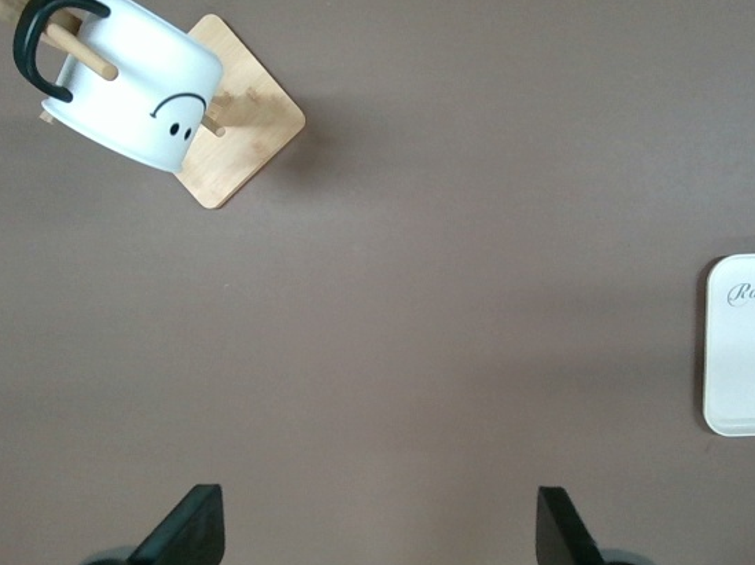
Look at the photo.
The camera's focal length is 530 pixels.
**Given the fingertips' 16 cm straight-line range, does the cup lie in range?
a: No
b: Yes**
a

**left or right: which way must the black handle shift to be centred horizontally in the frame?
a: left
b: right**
b

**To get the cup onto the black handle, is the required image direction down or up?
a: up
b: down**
a

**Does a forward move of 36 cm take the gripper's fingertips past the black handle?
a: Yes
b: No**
a

